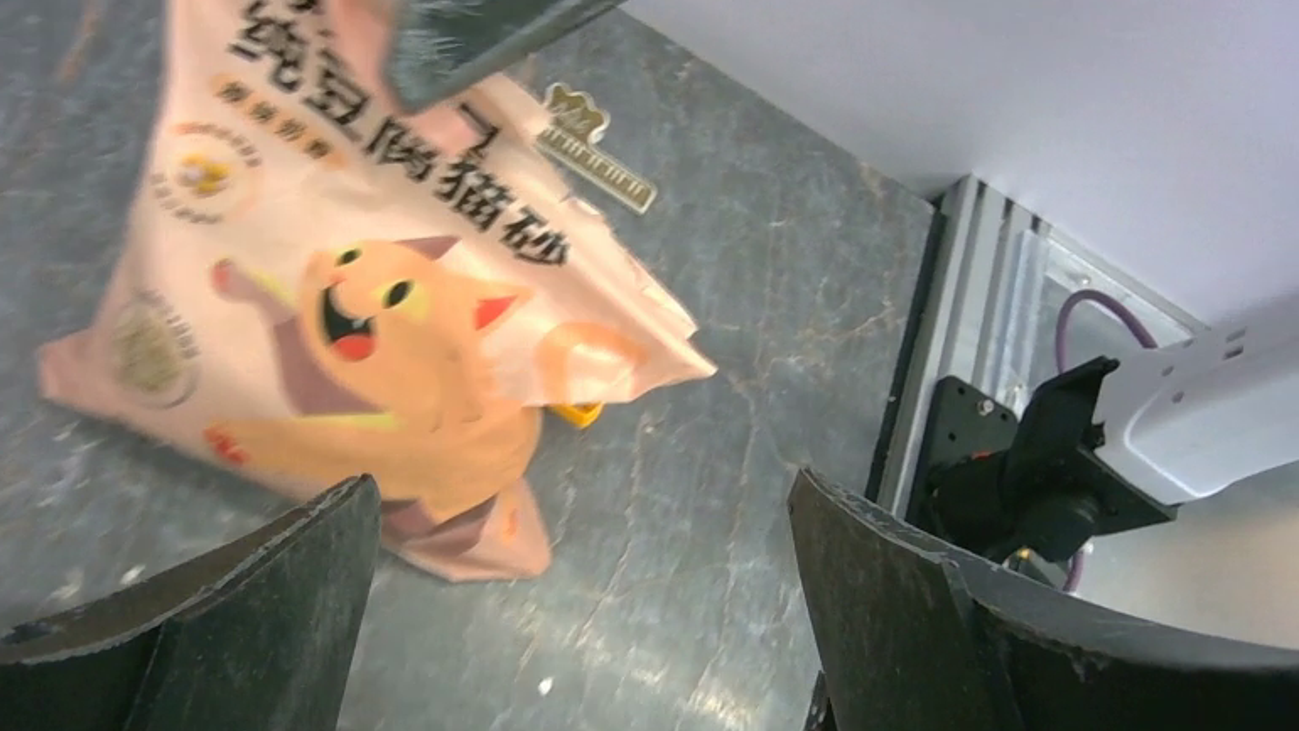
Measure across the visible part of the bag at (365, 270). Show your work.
Actual span ≈ 21.7 cm
Opposite edges: (145, 171), (638, 394)
Span in the image = √((638 − 145)² + (394 − 171)²) = 541 px
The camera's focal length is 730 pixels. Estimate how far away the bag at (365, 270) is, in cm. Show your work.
Distance = focal length × actual span ÷ span in the image = 730 × 21.7 ÷ 541 = 29.3 cm
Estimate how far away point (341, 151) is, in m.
0.286
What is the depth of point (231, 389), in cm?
28.8
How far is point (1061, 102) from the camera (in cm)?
55.1
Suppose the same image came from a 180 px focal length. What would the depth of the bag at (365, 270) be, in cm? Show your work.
Distance = focal length × actual span ÷ span in the image = 180 × 21.7 ÷ 541 = 7.2 cm
